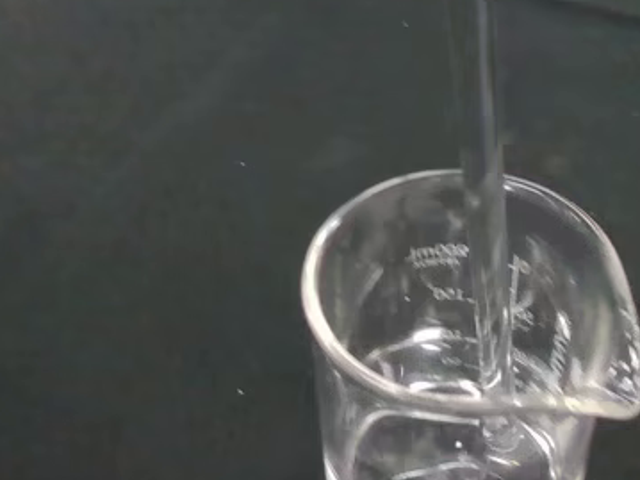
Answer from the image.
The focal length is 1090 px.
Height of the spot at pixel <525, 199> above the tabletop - 93 millimeters
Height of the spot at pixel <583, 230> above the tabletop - 95 millimeters
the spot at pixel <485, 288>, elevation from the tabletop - 61 millimeters
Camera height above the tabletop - 274 millimeters
